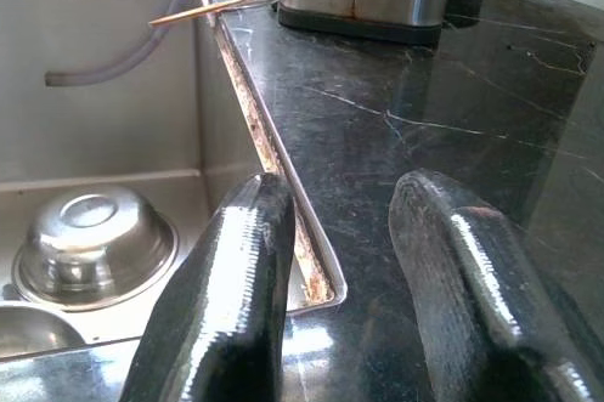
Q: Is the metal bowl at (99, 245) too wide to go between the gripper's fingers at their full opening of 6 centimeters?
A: Yes
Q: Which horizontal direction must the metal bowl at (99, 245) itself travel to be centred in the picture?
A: right
